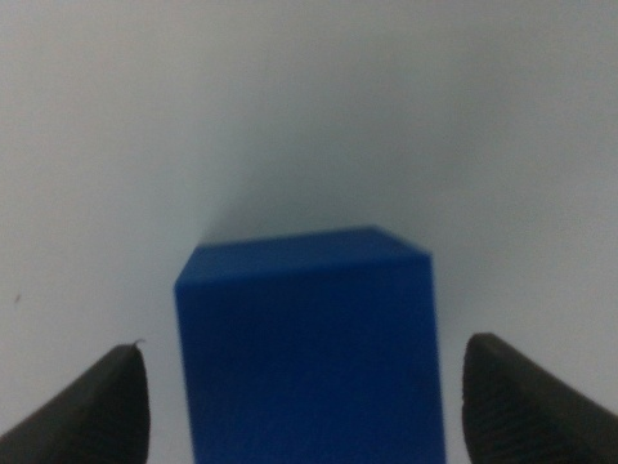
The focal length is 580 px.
Query: distance from camera to the point at (21,334)? No need to be exact.
Result: 16 cm
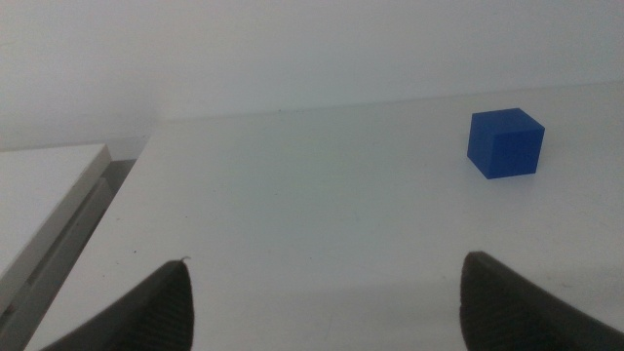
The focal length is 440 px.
Query: distance from camera to the point at (69,58)? No need to be exact.
Result: 56 cm
